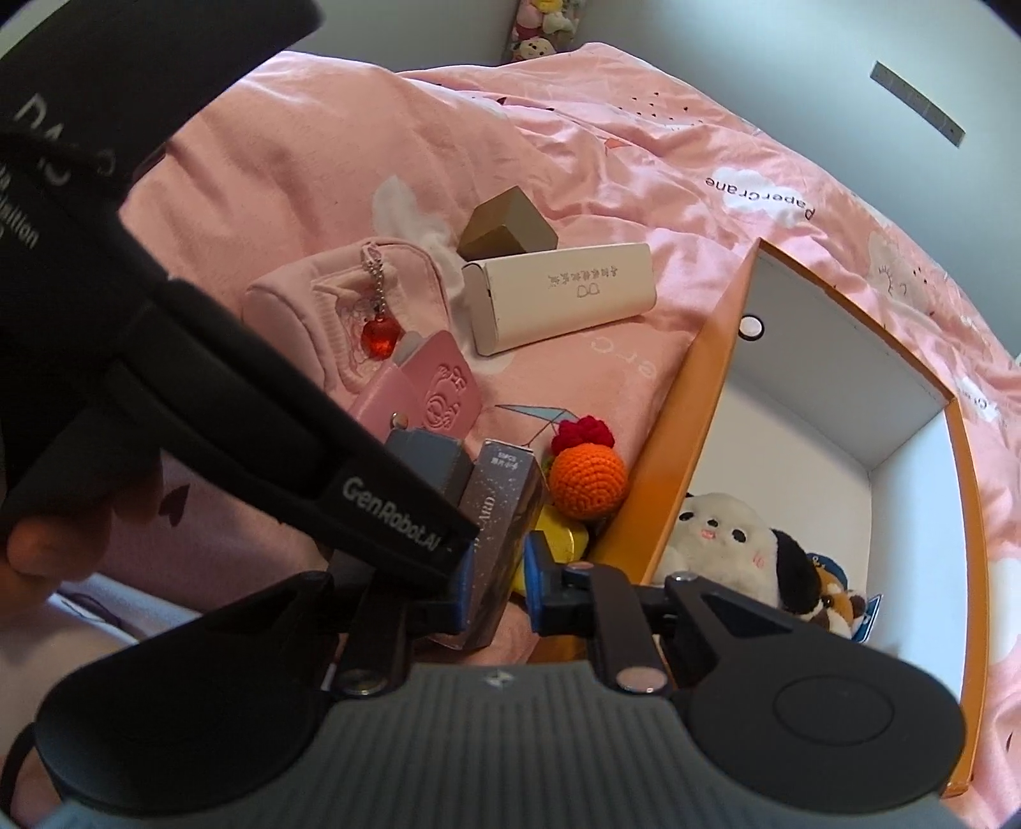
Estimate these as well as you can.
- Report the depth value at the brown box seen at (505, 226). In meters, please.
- It's 0.307m away.
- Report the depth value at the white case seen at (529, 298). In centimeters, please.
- 29.4cm or so.
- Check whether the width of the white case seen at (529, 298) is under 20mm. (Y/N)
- N
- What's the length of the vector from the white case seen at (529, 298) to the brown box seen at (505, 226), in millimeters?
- 60mm
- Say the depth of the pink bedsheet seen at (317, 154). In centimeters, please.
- It's 22.3cm away.
